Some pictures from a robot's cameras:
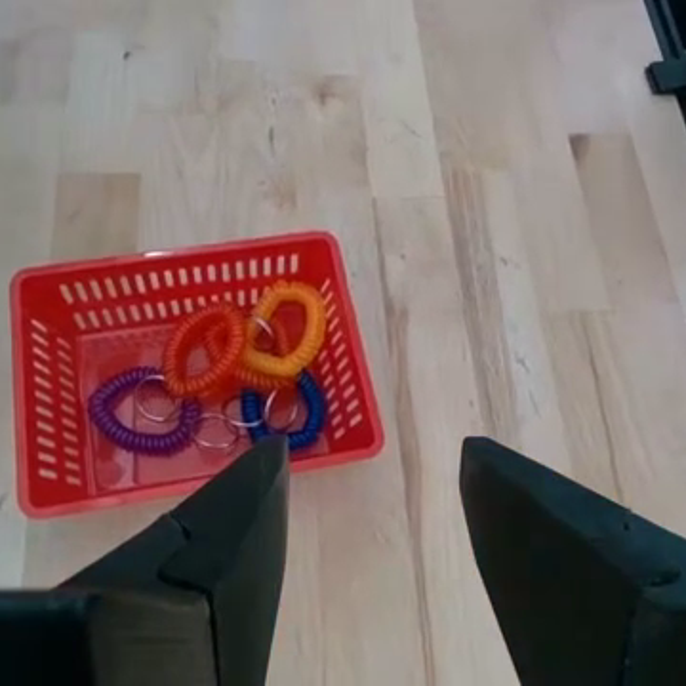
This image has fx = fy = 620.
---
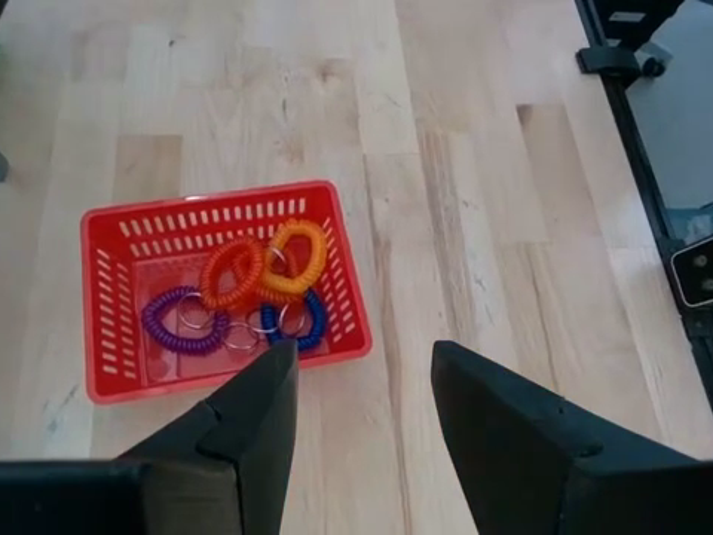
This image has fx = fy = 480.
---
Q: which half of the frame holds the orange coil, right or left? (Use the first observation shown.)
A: left
